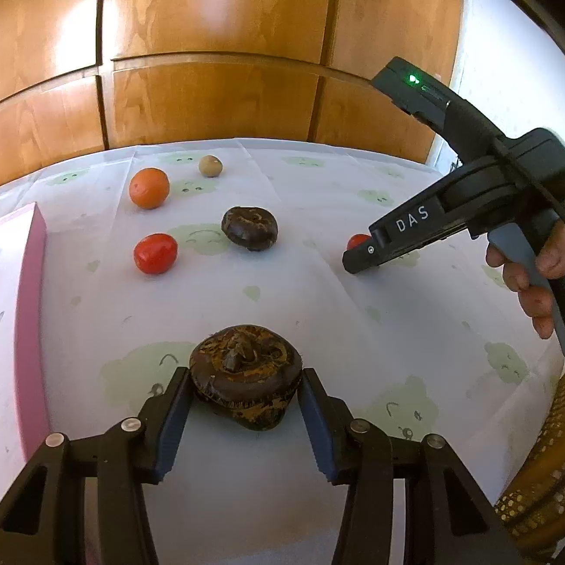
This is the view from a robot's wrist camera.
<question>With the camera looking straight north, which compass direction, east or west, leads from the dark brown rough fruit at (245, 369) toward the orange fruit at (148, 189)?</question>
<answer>west</answer>
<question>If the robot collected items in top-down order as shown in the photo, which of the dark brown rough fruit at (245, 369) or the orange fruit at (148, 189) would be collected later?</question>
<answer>the dark brown rough fruit</answer>
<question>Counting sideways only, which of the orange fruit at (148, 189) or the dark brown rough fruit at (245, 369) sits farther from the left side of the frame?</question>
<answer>the dark brown rough fruit</answer>
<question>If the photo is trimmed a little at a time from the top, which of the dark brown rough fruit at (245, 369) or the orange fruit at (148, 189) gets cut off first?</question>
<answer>the orange fruit</answer>
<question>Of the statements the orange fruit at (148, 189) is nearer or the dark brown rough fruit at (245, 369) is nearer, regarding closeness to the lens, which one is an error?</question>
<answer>the orange fruit is nearer</answer>
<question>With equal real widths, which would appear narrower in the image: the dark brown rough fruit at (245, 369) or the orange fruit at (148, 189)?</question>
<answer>the orange fruit</answer>
